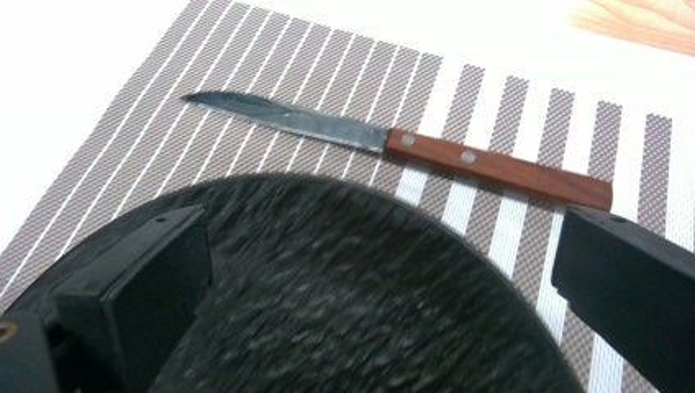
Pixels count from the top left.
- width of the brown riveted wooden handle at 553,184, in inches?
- 0.5in.
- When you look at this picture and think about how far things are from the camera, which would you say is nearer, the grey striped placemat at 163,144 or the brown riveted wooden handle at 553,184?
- The brown riveted wooden handle.
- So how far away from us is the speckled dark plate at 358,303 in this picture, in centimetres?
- 12.8cm.
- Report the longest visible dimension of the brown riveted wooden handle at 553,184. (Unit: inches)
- 3.8in.
